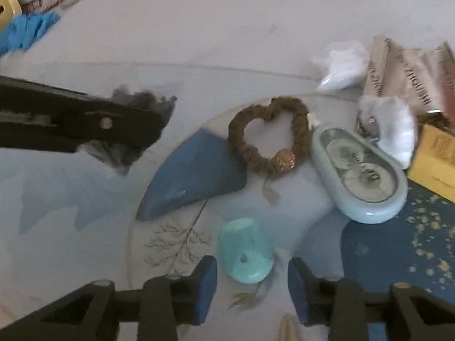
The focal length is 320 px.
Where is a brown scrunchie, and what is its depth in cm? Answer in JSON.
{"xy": [274, 166], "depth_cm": 22.3}
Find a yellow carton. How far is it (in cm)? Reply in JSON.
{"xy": [447, 166], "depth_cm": 18.3}
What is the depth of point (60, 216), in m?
0.232
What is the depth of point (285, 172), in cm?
22.8
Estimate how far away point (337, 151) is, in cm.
22.0
